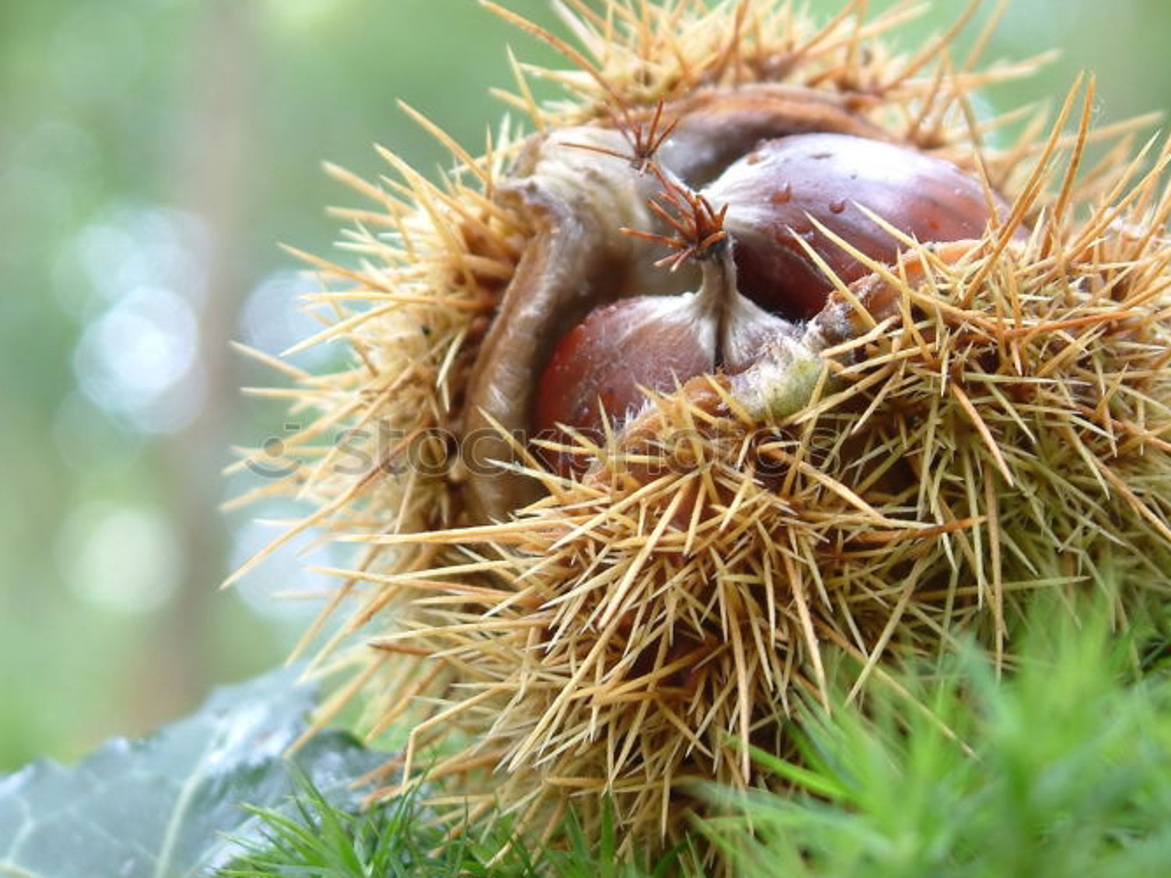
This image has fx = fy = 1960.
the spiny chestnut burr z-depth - 13.7 centimeters.
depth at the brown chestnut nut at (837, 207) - 14.8 centimeters.
